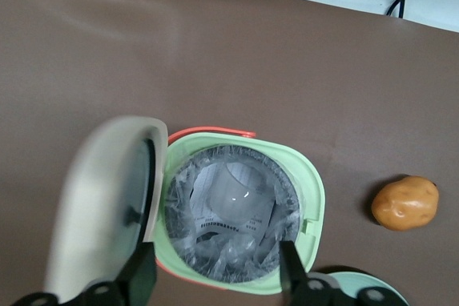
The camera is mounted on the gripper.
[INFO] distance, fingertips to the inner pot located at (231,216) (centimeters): 15.5
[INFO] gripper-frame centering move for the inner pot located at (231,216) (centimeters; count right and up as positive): (0.2, -4.3)
